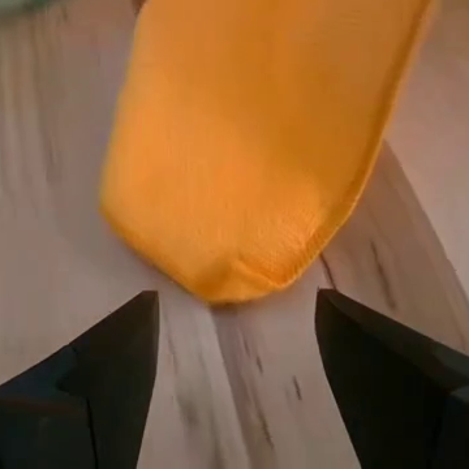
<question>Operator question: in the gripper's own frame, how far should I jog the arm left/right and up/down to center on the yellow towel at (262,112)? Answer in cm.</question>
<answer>It's 1.0 centimetres to the right and 4.4 centimetres up.</answer>
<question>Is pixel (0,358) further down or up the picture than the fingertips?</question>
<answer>Pixel (0,358) is further down in the picture.</answer>
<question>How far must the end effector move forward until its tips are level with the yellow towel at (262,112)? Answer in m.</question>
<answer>About 0.055 metres, forward only.</answer>
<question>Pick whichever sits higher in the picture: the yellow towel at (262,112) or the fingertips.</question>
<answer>The yellow towel at (262,112) is higher in the picture.</answer>
